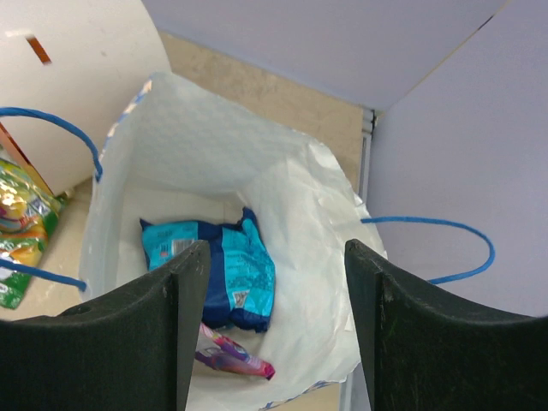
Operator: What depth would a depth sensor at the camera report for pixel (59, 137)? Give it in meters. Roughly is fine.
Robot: Approx. 0.31 m
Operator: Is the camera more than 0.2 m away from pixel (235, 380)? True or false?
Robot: True
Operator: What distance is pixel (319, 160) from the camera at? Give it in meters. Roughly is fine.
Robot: Approx. 0.33 m
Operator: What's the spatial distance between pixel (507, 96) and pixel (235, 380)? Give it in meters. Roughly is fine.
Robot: Approx. 0.49 m
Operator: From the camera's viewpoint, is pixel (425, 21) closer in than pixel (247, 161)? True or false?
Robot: False
